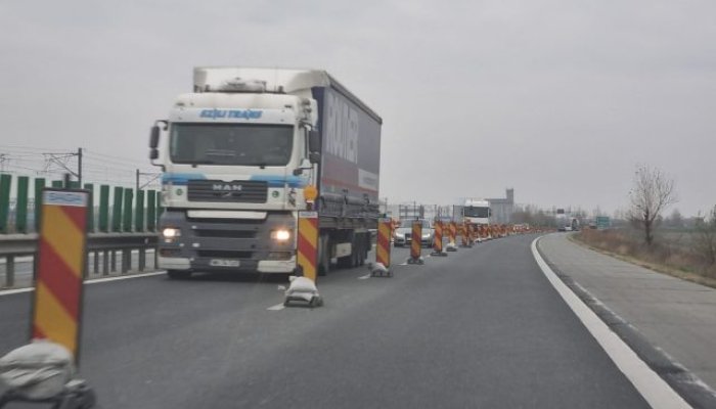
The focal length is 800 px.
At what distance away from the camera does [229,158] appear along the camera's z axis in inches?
563

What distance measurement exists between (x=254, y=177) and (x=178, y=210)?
1559 millimetres

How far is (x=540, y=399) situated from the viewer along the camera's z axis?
5.81 m

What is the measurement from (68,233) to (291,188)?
9209mm

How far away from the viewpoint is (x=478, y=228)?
193 feet

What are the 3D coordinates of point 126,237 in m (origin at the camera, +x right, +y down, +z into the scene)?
(-4.60, 0.66, 15.84)

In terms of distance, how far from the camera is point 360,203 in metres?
20.1

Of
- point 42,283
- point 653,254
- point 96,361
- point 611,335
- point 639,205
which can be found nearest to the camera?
point 42,283

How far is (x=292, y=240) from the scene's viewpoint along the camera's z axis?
14.3 metres

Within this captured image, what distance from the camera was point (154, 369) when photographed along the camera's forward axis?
648 centimetres

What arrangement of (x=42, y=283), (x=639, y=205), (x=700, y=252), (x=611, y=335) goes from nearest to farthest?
1. (x=42, y=283)
2. (x=611, y=335)
3. (x=700, y=252)
4. (x=639, y=205)

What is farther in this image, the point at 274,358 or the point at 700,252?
the point at 700,252

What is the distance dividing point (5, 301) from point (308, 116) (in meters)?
6.32

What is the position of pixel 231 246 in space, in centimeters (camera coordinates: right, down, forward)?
(-227, 76, 1432)

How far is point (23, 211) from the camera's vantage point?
12.9m

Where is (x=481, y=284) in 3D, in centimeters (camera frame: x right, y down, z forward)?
(250, 163, 1616)

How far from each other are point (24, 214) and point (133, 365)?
7296mm

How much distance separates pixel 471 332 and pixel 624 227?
54.9m

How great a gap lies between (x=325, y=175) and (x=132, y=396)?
1057cm

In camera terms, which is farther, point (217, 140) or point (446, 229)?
point (446, 229)

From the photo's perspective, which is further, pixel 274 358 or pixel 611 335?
pixel 611 335

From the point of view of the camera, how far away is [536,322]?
33.5 ft

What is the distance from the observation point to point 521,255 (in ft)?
111
